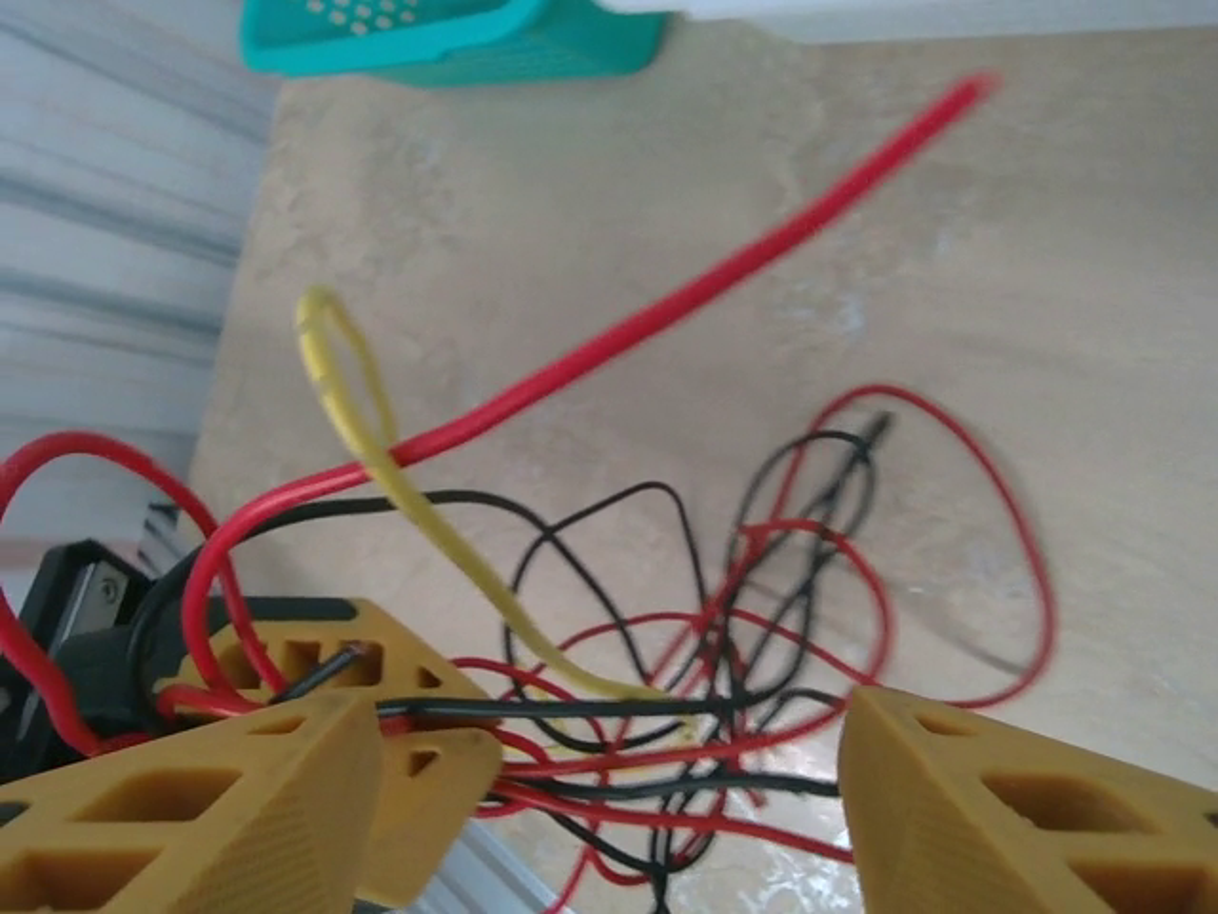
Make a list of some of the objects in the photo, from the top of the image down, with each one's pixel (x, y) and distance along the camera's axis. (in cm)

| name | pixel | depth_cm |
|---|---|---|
| red wire | [737, 572] | 32.4 |
| red wire | [172, 697] | 14.2 |

